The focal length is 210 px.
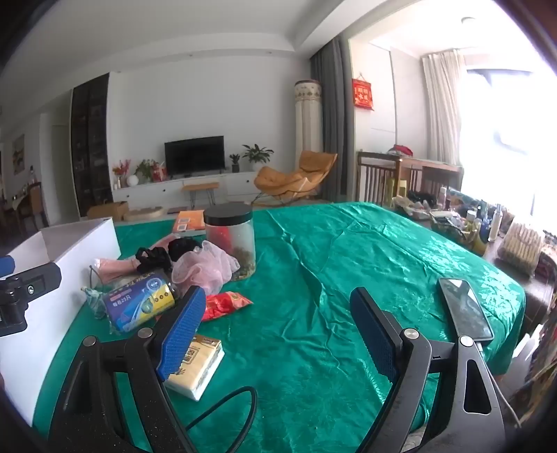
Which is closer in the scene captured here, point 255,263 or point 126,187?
point 255,263

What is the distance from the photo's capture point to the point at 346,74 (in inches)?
80.53

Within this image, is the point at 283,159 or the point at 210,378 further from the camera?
the point at 283,159

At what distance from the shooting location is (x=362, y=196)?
248.3cm

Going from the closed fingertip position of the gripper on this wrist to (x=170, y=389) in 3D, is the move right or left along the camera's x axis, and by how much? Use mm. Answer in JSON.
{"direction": "left", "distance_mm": 108}

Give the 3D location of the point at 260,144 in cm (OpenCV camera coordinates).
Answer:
(-20.4, -123.3, 290.5)

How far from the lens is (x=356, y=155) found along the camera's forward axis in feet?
7.81

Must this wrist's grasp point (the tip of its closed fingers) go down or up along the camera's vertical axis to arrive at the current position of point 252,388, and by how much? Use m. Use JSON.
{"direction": "down", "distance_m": 0.121}

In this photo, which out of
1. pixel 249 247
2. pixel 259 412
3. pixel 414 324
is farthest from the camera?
pixel 249 247

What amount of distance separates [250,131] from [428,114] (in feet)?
9.18

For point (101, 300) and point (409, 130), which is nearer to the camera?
point (101, 300)

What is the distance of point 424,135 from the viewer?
98.88 inches

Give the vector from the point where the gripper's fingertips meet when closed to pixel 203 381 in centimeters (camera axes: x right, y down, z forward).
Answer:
(-7.2, 11.1, 3.5)

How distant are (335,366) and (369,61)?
3.20 metres

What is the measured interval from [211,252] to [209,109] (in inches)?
118.48

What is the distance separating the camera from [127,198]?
2.55 metres

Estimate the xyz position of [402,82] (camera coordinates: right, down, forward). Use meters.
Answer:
(1.854, -2.155, 2.166)

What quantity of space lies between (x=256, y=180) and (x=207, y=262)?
6.829 feet

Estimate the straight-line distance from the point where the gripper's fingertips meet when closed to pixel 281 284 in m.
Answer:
0.22

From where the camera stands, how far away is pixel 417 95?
226.4 cm

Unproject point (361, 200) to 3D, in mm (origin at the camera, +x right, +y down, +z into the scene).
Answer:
(1071, -373, 2500)

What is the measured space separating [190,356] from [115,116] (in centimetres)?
358.7

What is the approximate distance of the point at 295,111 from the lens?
2.85m

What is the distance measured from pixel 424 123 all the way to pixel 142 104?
428.1cm

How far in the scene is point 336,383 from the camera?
170 mm

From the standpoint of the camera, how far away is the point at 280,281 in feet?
1.16

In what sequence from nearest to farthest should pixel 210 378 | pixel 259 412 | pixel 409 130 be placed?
pixel 259 412 → pixel 210 378 → pixel 409 130
